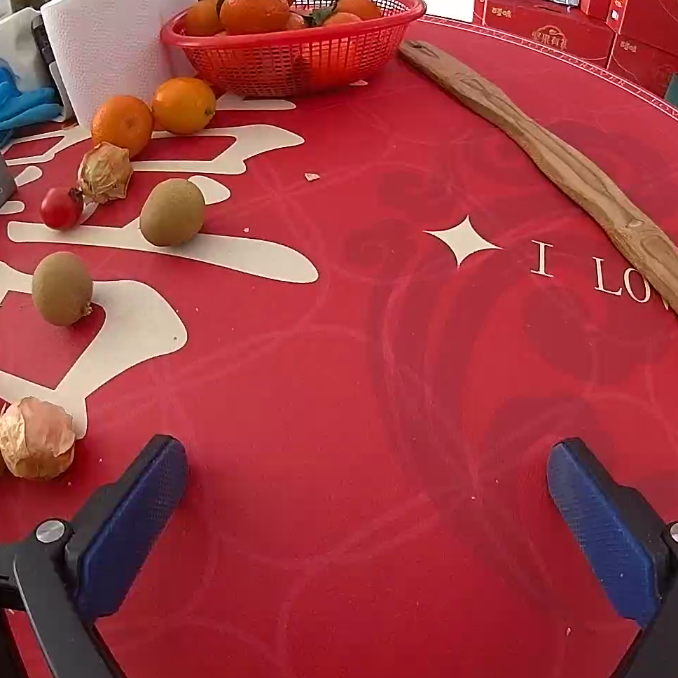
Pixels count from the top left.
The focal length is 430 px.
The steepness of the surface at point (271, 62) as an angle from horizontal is 65°.
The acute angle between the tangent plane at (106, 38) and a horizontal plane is 89°.
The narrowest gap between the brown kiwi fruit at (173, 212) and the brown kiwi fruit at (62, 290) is 0.026m.
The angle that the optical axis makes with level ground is 57°.
